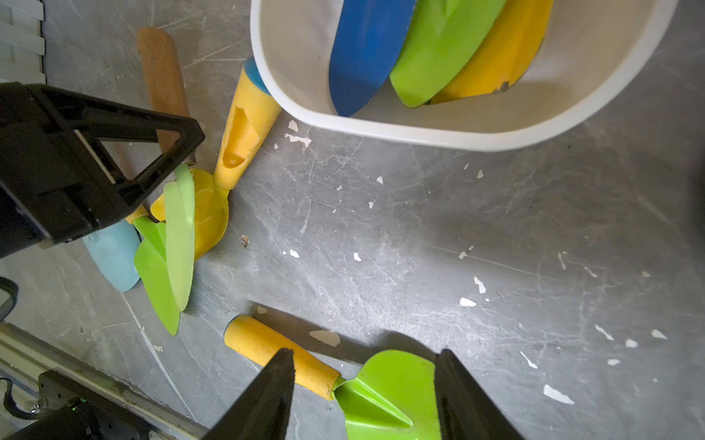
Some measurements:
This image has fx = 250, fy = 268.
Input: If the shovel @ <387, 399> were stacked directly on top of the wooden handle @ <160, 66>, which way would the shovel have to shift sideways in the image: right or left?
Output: Left.
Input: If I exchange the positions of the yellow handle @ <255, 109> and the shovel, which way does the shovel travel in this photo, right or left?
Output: Left.
